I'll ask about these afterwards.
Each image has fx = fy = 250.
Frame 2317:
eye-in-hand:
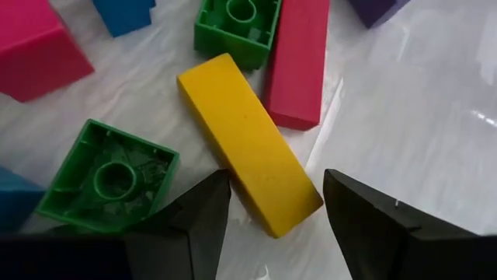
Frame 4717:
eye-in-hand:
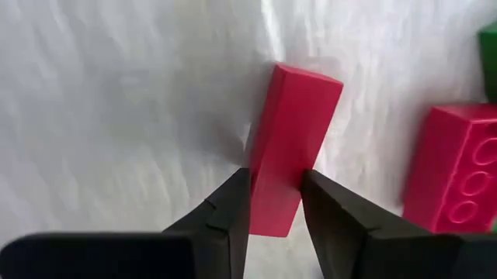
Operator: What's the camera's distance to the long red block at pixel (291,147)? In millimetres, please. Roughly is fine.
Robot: 95mm
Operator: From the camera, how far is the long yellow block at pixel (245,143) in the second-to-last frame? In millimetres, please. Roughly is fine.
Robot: 101mm
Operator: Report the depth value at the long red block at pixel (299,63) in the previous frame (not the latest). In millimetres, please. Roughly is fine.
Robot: 117mm
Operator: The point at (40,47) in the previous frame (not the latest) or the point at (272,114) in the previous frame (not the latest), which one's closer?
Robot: The point at (40,47) in the previous frame (not the latest)
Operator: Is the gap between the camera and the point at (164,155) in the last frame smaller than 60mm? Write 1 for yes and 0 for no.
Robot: 0
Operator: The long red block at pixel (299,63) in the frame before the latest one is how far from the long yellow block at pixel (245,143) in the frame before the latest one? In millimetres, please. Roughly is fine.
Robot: 47mm
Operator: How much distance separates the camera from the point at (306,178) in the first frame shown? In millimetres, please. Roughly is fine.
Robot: 103mm
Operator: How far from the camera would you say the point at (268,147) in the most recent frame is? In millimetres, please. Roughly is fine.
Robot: 94mm
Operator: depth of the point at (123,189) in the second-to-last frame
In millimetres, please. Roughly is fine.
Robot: 95mm
